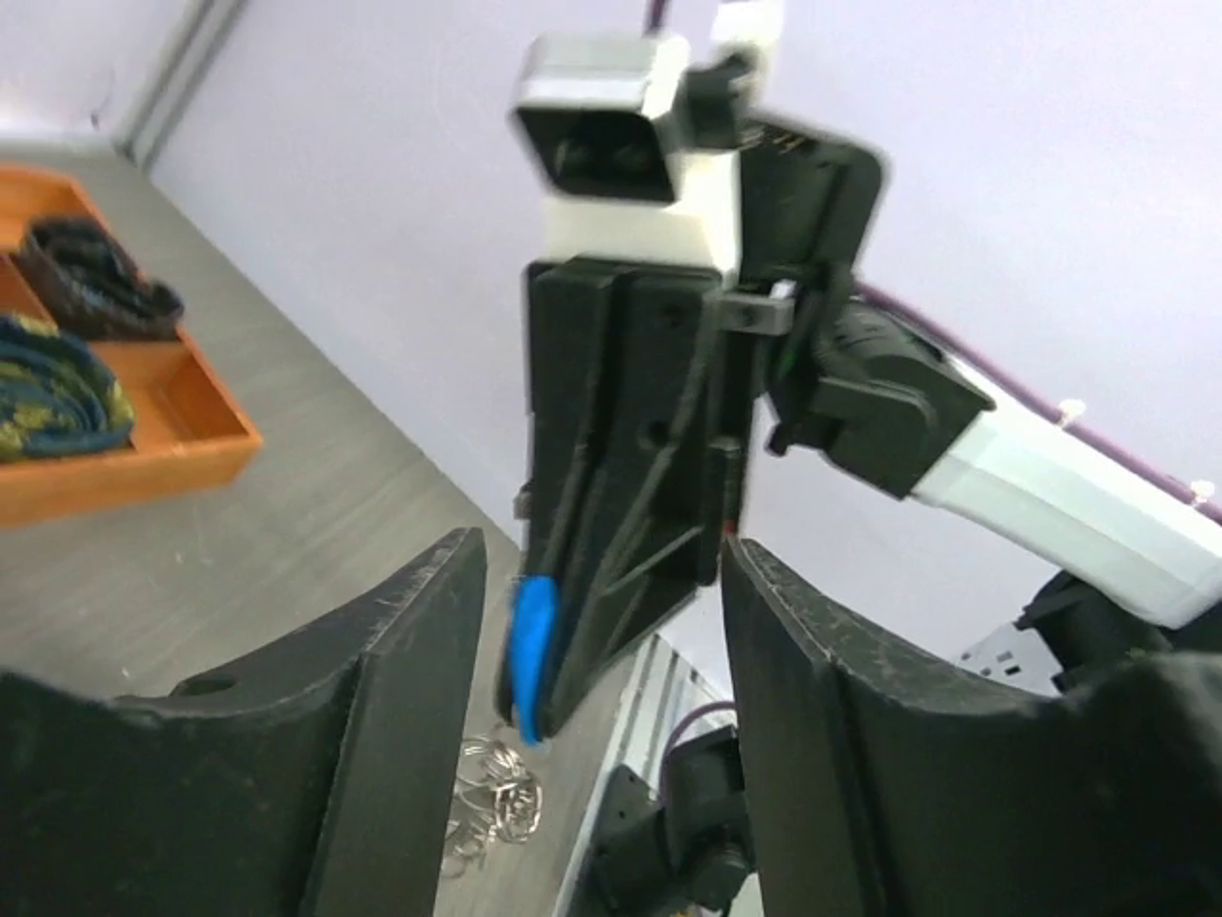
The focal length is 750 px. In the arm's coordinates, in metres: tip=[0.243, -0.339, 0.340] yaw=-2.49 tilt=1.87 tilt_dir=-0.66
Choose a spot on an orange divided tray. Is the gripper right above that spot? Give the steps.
Orange divided tray: at (188, 447)
Going straight down, the gripper lands: below the picture
Error right in the picture ≈ -0.113 m
Error up in the picture ≈ 0.292 m
Picture right, in the arm's axes = (cos(yaw), sin(yaw)) = (cos(-2.49), sin(-2.49)) = (-0.795, -0.606)
Picture up, in the arm's axes = (-sin(yaw), cos(yaw)) = (0.606, -0.795)
Move = error right · picture right + error up · picture up = -0.113 · (-0.795, -0.606) + 0.292 · (0.606, -0.795) = (0.267, -0.164) m
Target = tip + move = (0.243, -0.339) + (0.267, -0.164) = (0.510, -0.503) m
Length of the move = √(0.267² + (-0.164)²) = 0.313 m
Lined up (within 0.02 m)? 0.313 ≥ 0.02, so no
